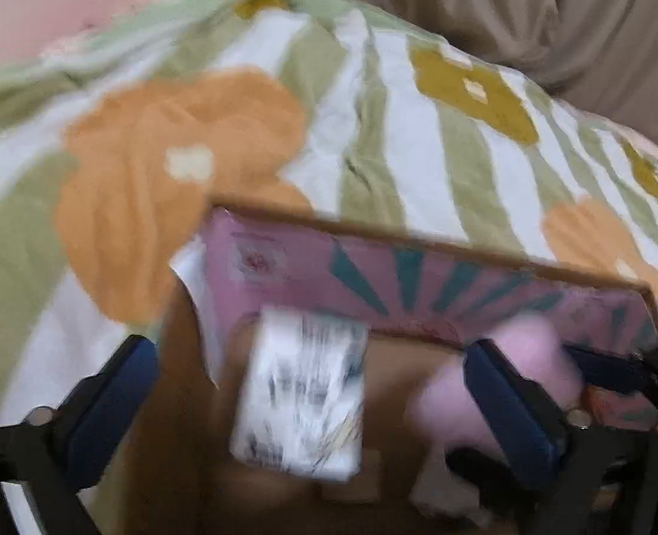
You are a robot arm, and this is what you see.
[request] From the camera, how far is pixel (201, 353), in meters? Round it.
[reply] 0.17 meters, roughly.
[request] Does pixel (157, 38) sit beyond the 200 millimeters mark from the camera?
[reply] Yes
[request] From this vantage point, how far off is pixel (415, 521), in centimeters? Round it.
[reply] 18 centimeters, roughly.
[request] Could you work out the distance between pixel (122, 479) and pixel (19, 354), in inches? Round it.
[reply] Around 4 inches.
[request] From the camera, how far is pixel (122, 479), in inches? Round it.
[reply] About 4 inches from the camera.
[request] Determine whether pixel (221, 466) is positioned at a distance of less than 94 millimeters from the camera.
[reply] No
